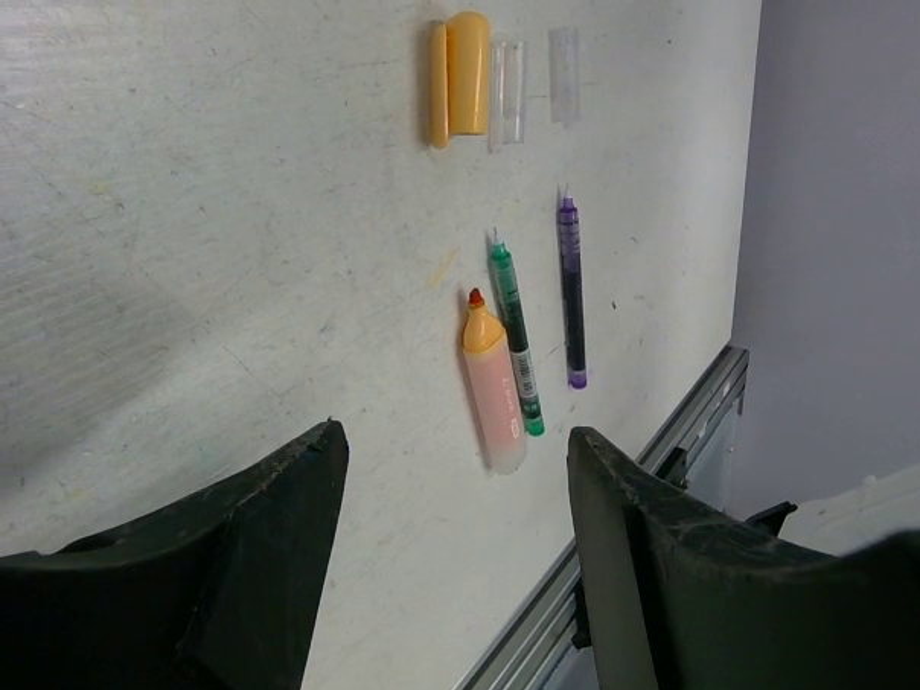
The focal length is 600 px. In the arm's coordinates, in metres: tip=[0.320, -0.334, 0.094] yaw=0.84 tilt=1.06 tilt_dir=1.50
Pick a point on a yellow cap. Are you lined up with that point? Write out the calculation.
Yellow cap: pixel (462, 38)
Going straight down, the gripper lands at: (265, 378)
Gap right in the picture: about 0.077 m
Gap up in the picture: about 0.107 m
Picture right, in the arm's axes = (cos(yaw), sin(yaw)) = (cos(0.84), sin(0.84)) = (0.667, 0.745)
Picture up, in the arm's axes = (-sin(yaw), cos(yaw)) = (-0.745, 0.667)
Move = gap right * picture right + gap up * picture up = 0.077 * (0.667, 0.745) + 0.107 * (-0.745, 0.667) = (-0.028, 0.129) m
New position = tip + move = (0.320, -0.334) + (-0.028, 0.129) = (0.292, -0.205) m
Length of the move = sqrt((-0.028)^2 + 0.129^2) = 0.132 m
Lined up (within 0.02 m)? 0.132 >= 0.02, so no
